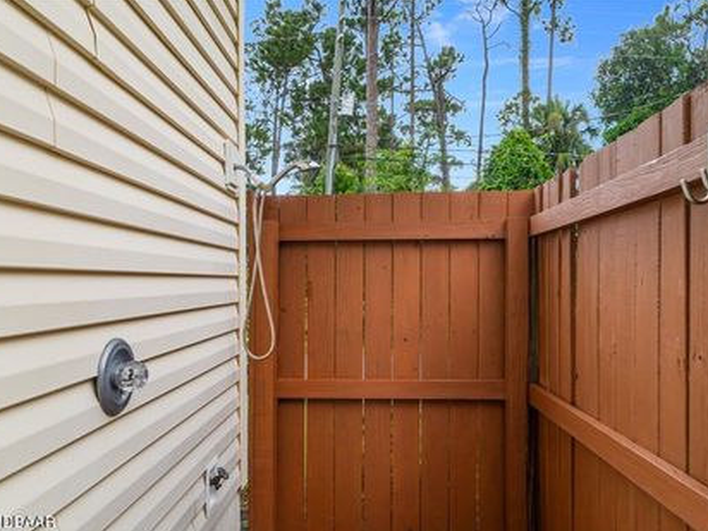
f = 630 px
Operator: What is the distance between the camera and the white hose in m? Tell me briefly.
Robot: It's about 2.16 metres away.
